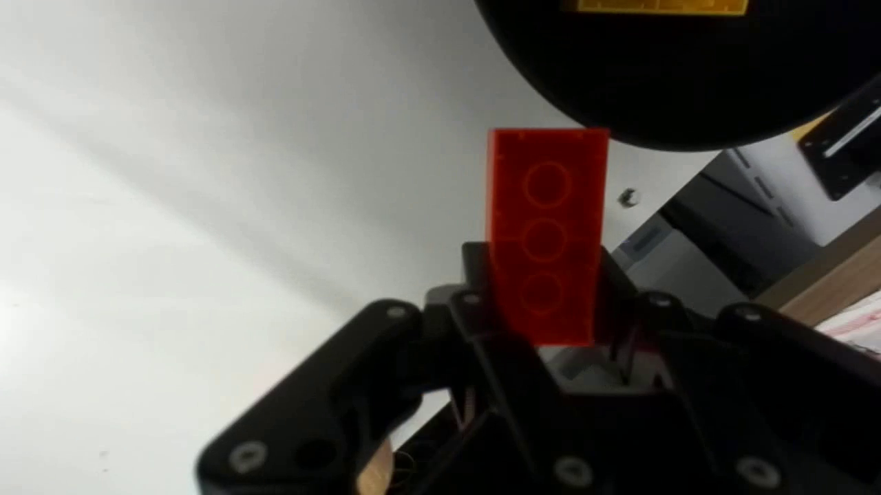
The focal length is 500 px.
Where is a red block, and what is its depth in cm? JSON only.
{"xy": [546, 160], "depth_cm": 13.9}
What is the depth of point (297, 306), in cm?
24.8
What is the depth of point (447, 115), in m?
0.213
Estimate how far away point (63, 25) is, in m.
0.177
